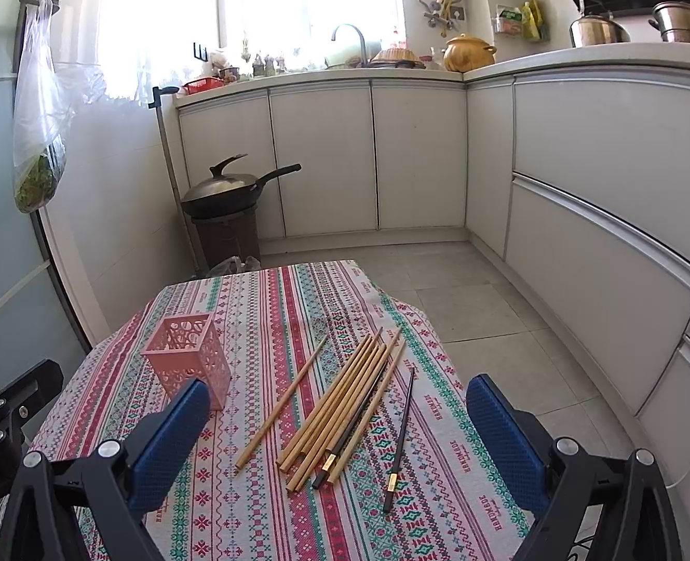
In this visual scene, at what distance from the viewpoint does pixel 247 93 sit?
43.06 inches

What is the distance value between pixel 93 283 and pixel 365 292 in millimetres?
682

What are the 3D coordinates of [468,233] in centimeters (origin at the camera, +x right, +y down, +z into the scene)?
(58.1, -22.4, 141.8)

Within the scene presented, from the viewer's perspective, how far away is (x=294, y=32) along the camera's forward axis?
144.0 cm

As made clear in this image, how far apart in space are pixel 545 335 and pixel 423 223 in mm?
763

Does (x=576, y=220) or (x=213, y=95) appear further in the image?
(x=213, y=95)

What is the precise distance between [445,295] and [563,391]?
0.53 metres

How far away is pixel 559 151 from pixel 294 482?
892 millimetres

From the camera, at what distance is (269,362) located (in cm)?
43.3

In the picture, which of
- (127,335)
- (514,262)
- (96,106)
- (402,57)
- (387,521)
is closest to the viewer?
(387,521)

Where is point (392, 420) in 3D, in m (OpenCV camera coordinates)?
(0.054, 0.156, 0.332)

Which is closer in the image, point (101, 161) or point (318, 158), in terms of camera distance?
point (101, 161)

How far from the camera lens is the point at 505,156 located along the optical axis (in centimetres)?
93.5

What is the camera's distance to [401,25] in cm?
139.5

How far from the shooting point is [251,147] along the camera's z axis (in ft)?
3.94

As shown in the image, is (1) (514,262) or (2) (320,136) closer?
(1) (514,262)

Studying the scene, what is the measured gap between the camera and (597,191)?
1.758ft

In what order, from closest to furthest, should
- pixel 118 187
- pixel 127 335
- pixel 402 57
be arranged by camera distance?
pixel 127 335
pixel 118 187
pixel 402 57

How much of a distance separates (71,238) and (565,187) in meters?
1.13

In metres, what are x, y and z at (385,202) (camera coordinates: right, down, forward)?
(0.175, -0.338, 1.349)

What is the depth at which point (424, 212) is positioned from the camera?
1.37 metres

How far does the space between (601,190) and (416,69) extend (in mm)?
891

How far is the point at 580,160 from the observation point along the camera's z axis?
1.879 ft
